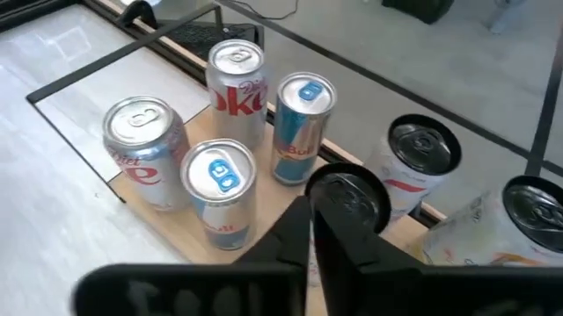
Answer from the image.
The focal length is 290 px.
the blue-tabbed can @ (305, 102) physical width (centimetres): 4.6
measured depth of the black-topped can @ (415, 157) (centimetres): 20.0
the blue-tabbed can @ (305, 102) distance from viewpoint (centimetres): 24.8
